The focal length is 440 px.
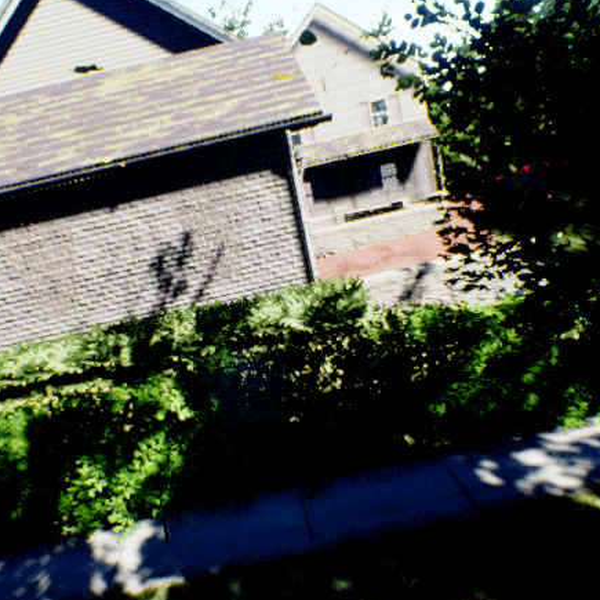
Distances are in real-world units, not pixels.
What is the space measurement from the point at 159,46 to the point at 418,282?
11898 millimetres

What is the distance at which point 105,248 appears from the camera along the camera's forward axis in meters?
8.34

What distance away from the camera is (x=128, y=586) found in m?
4.51

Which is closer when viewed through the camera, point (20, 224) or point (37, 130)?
point (20, 224)

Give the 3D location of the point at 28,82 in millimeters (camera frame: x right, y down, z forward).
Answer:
(-9116, -7308, 14005)

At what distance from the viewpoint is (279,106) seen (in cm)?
832

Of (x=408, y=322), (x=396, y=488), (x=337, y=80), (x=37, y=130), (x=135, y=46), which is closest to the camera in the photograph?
(x=396, y=488)

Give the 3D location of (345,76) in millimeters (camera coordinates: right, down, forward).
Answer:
(2424, -12342, 24735)

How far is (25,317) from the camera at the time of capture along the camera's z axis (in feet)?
27.6

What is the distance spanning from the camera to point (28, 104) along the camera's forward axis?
9486mm

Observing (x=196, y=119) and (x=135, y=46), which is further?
(x=135, y=46)

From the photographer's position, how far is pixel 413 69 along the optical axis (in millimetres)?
25122

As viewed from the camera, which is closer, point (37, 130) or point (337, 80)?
point (37, 130)

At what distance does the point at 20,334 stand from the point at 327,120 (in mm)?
7323

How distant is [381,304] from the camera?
9243 millimetres

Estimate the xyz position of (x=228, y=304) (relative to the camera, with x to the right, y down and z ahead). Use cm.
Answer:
(-148, 8, 889)

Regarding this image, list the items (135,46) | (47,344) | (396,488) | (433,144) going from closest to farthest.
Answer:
(396,488)
(47,344)
(135,46)
(433,144)

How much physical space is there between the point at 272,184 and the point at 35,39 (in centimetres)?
1162

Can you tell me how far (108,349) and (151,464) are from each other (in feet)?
11.5

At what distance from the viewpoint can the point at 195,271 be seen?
866 cm

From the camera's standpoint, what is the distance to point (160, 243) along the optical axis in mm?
8458

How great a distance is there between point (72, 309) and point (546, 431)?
26.8ft

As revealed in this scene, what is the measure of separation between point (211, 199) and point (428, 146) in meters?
21.0
